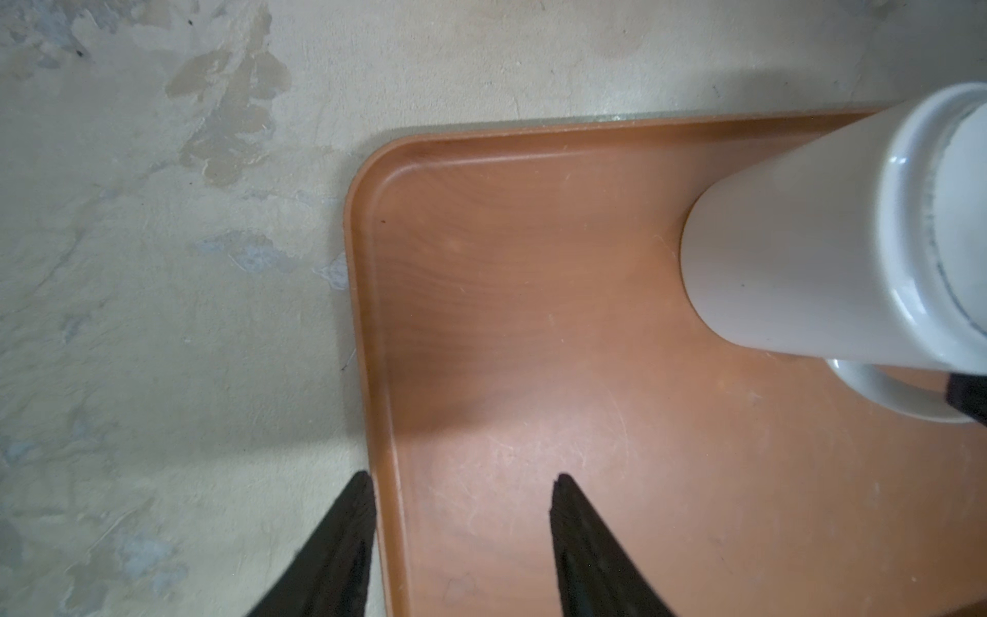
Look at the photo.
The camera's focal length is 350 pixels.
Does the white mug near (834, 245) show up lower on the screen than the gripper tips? no
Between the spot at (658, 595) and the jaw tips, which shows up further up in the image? the jaw tips
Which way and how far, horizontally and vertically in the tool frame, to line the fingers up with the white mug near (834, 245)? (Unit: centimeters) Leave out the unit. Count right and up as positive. 11.5, 5.3
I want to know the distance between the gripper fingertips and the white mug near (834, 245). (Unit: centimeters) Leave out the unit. 13.3
